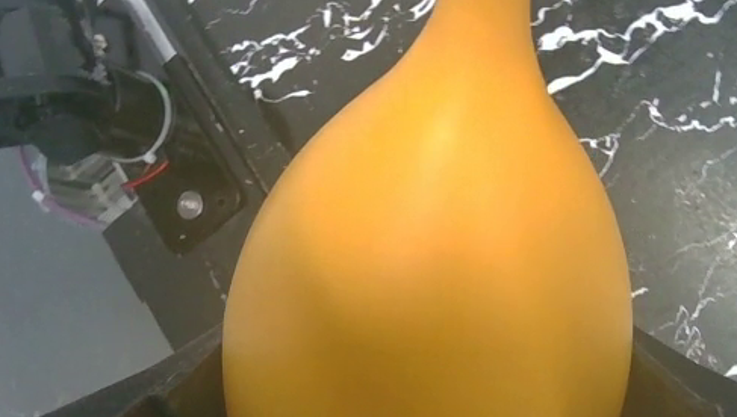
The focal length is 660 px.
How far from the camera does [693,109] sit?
361 mm

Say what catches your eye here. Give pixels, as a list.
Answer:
- orange wine glass [426,327]

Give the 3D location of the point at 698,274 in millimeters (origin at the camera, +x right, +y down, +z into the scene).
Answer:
(187, 37, 352)

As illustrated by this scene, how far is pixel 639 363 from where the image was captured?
4.09 inches

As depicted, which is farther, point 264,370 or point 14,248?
point 14,248

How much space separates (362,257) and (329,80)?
376 millimetres

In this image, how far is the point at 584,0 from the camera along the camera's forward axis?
1.280 feet

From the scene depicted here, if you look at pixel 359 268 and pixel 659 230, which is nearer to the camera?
pixel 359 268

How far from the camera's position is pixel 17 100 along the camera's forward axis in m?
0.36

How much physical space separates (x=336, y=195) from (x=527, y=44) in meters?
0.04

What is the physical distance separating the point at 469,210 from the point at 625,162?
320 millimetres

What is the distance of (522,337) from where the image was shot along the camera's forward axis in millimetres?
87

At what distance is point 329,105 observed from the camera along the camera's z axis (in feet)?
1.48

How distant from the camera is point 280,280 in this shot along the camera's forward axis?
0.10 m

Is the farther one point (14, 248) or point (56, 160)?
point (14, 248)

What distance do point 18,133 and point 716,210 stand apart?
392 mm

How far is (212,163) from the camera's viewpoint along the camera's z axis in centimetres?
47.6

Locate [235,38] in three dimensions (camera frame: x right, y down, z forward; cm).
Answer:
(-9.2, -12.0, 48.2)
